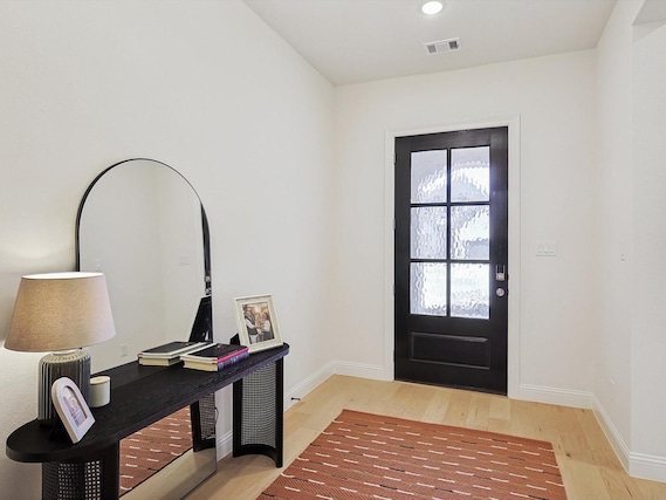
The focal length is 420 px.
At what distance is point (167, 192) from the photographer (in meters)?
2.03

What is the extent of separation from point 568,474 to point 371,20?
2.90 m

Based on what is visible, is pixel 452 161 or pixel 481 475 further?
pixel 452 161

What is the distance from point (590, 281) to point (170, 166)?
2.93m

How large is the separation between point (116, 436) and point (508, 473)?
1.92 metres

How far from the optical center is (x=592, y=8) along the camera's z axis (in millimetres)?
2487

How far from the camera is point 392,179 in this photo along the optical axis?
11.9ft

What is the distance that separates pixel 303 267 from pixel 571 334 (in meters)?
2.11

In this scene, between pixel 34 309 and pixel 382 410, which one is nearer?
pixel 34 309

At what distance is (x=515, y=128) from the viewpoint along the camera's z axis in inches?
126

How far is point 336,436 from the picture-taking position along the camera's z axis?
8.58 feet

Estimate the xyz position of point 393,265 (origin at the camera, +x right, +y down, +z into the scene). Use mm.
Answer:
(537, 133, 3634)

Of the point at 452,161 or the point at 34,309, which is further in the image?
the point at 452,161

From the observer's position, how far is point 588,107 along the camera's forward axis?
3.00 m

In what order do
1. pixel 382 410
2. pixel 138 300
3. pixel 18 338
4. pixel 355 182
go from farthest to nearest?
pixel 355 182, pixel 382 410, pixel 138 300, pixel 18 338

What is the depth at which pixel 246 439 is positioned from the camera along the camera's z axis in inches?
94.9

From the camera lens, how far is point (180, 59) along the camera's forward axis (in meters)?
2.13

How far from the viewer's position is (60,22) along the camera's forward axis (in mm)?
1562

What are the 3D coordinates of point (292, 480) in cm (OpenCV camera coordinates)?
(-21, 118, 214)

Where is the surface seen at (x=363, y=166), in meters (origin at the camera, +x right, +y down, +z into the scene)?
(0.28, -0.75, 3.73)

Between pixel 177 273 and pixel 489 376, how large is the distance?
2.57 meters

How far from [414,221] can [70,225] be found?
2.60 meters

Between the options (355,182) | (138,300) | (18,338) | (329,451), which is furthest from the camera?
(355,182)
